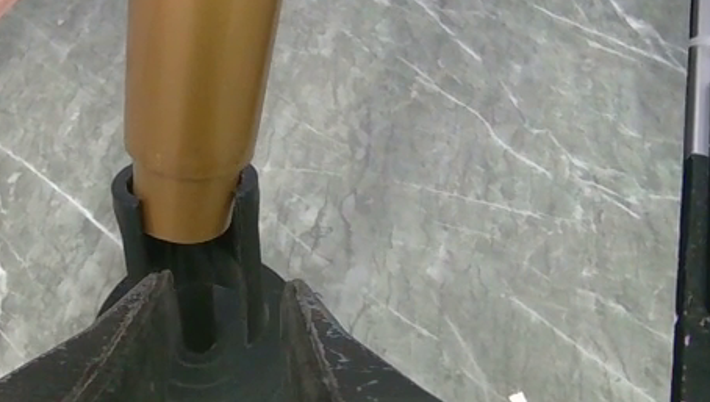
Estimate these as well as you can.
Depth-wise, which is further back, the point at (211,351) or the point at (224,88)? point at (211,351)
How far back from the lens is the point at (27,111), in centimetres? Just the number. 41.9
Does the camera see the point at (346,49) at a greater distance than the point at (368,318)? Yes.
